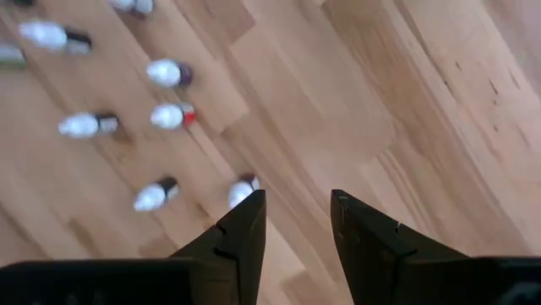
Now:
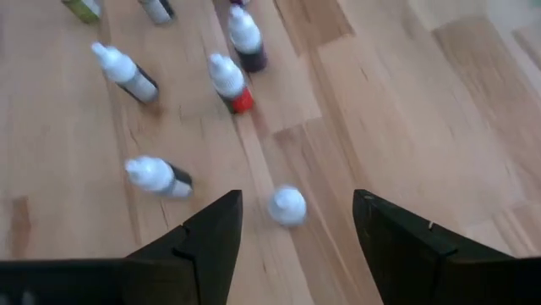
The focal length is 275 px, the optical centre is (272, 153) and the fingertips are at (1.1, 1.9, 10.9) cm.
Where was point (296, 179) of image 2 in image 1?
[248, 165]
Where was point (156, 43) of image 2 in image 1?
[92, 76]
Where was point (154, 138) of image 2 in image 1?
[135, 157]
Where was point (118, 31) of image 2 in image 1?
[54, 74]
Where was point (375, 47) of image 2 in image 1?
[277, 34]
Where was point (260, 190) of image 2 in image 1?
[227, 179]
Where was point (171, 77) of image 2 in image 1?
[122, 105]
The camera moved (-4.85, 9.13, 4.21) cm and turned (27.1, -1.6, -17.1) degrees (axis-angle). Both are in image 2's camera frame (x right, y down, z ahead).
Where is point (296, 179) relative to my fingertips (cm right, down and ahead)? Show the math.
Same point in image 1: (248, 165)
Lens distortion: small
Without the rotation = (248, 165) rotated by (-27.1, 1.6, 17.1) degrees = (229, 299)
Parallax in y = 299 - 179 = 120 px
Pixels from centre = 299 - 153 = 146 px
Depth = (focal length * move down - pixels from centre * move ahead) / parallax = (275 * 9.13 - 146 * 4.21) / 120 = (2510.75 - 614.66) / 120 = 1896.09 / 120 = 15.8 cm
Right of the camera = (x - centre x) * depth / focal length = (296 - 272) * 15.8 / 275 = 1.4 cm
Down from the camera = (y - centre y) * depth / focal length = (179 - 153) * 15.8 / 275 = 1.5 cm
Offset = (right, down, depth) - fingertips = (1.4, 1.5, 15.8) - (1.1, 1.9, 10.9) = (0.3, -0.4, 4.9) cm
Between the fingers? no
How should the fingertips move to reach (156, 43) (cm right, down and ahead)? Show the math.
Same point in image 1: (92, 76)
Lens distortion: small
Without the rotation = (92, 76) rotated by (-27.1, 1.6, 17.1) degrees = (122, 162)
Parallax in y = 162 - 43 = 119 px
Pixels from centre = 162 - 153 = 9 px
Depth = (focal length * move down - pixels from centre * move ahead) / parallax = (275 * 9.13 - 9 * 4.21) / 119 = (2510.75 - 37.89) / 119 = 2472.86 / 119 = 20.8 cm
Right of the camera = (x - centre x) * depth / focal length = (156 - 272) * 20.8 / 275 = -8.8 cm
Down from the camera = (y - centre y) * depth / focal length = (43 - 153) * 20.8 / 275 = -8.3 cm
Offset = (right, down, depth) - fingertips = (-8.8, -8.3, 20.8) - (1.1, 1.9, 10.9) = (-9.9, -10.2, 9.9) cm
Between the fingers? no
